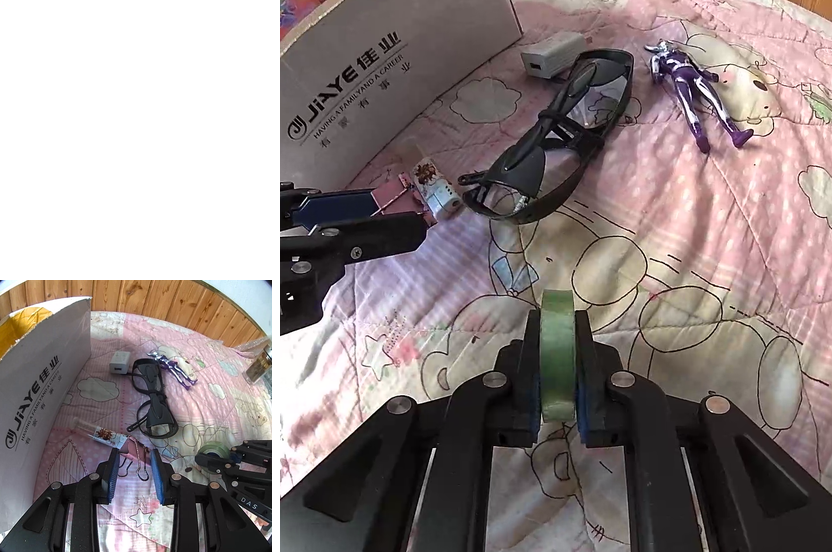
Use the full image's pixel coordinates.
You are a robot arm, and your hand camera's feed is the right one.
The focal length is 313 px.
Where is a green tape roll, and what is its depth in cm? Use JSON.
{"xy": [557, 350], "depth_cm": 9.2}
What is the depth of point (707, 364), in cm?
11.3
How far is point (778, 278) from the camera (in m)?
0.119
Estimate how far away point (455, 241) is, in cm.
16.4
